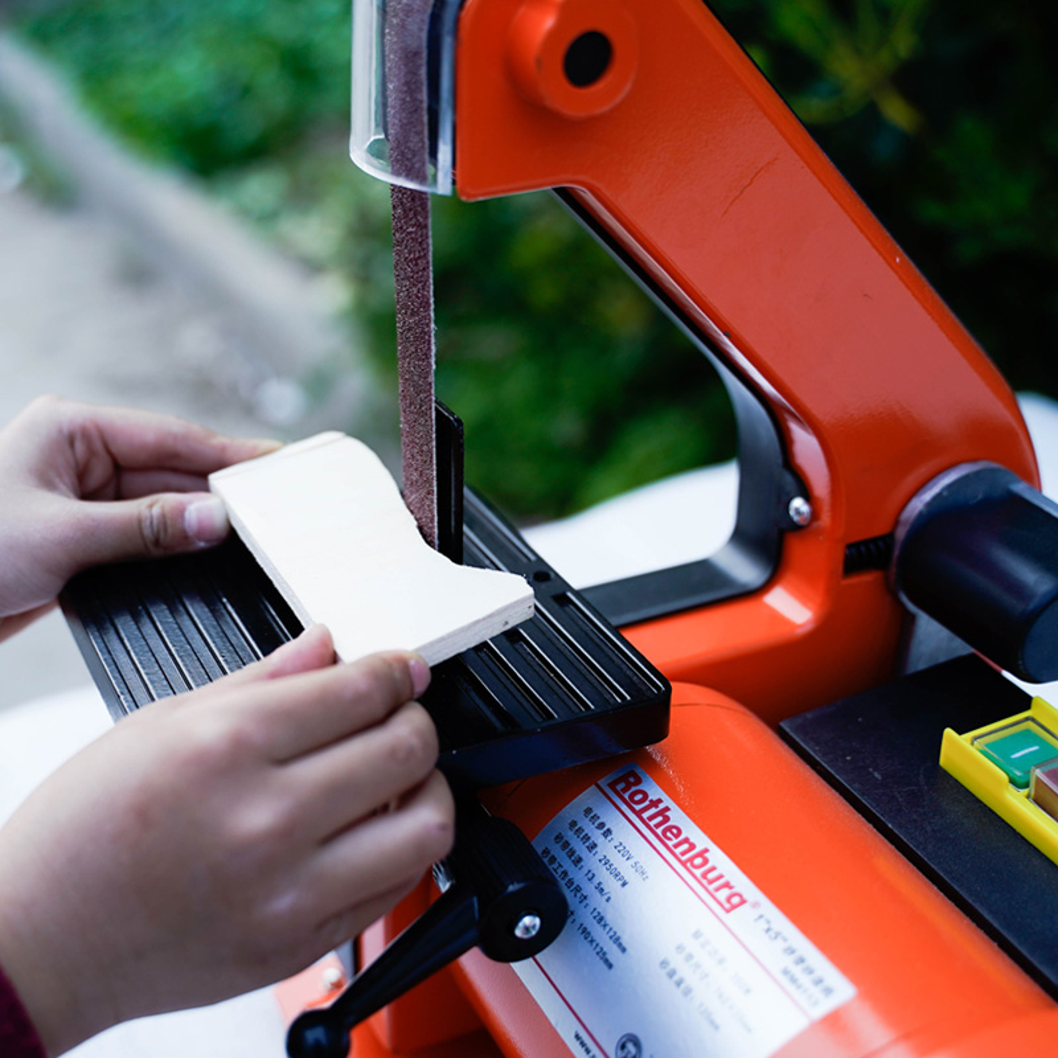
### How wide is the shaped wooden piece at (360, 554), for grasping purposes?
5.4cm

